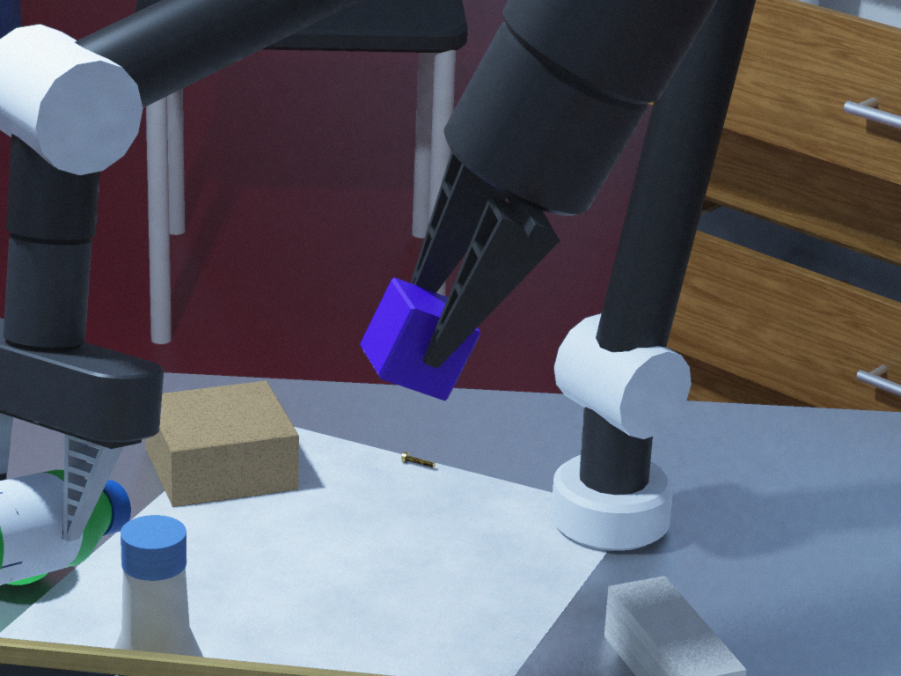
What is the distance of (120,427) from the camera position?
1119 millimetres

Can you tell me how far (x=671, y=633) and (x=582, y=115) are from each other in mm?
530

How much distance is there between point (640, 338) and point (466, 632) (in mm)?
217

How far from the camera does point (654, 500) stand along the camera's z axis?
1.442 metres

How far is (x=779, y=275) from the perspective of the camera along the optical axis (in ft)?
7.382

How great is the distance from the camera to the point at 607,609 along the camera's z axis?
1348 mm

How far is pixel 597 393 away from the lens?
4.618 feet

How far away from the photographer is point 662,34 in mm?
832

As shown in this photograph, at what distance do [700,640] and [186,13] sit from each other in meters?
0.473

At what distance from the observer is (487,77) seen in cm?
85.6

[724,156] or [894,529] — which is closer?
[894,529]

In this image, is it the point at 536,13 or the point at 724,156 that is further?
the point at 724,156

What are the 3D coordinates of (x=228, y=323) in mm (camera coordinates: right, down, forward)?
(-315, -21, 3112)

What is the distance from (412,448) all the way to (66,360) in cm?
46.7

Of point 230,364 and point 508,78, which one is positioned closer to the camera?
point 508,78

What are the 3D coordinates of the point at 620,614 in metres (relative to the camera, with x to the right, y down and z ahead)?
(0.103, 0.168, 1.330)

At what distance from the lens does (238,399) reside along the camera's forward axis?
5.006 ft
